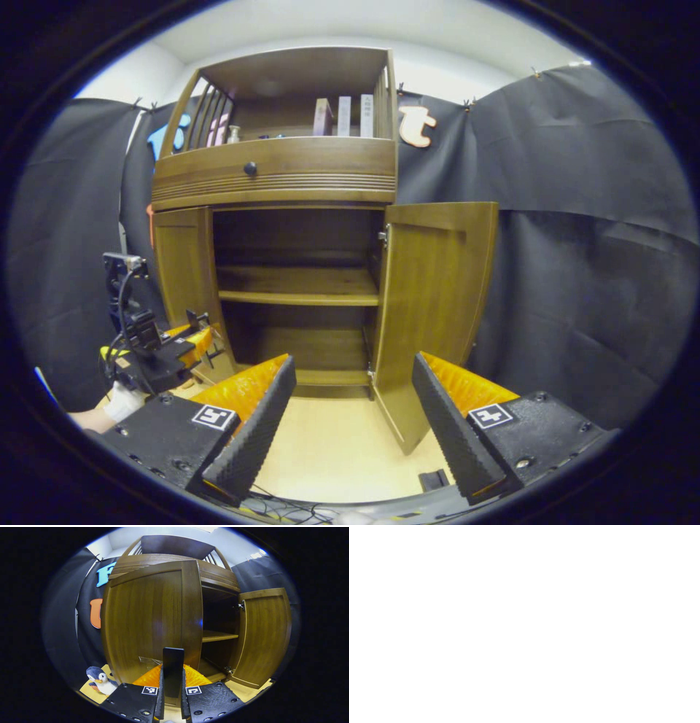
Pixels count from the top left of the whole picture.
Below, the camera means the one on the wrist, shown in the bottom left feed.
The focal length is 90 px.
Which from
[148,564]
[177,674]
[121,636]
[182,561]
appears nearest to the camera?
[177,674]

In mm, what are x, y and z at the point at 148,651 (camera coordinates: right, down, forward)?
(-49, 57, 161)

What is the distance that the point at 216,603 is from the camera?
0.474 meters

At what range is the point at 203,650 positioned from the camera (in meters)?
0.637

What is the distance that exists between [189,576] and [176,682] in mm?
204

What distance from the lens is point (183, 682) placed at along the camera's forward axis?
0.255 feet

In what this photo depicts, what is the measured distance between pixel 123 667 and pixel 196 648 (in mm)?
198

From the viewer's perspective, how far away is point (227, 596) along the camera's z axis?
1.104 feet

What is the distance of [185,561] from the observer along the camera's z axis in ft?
0.419

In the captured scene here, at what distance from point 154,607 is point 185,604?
0.055 m

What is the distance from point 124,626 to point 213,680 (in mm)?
476

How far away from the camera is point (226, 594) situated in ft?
0.978

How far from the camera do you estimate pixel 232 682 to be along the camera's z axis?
33.1 cm

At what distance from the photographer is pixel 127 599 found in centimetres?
16.4

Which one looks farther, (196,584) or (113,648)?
(113,648)

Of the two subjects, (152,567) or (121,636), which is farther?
(121,636)

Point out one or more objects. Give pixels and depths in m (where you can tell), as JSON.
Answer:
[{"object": "flat black handle", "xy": [173, 660], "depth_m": 0.110}, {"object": "plush penguin", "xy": [101, 682]}]

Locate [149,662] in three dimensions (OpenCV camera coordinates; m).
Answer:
(-0.048, 0.086, 0.162)
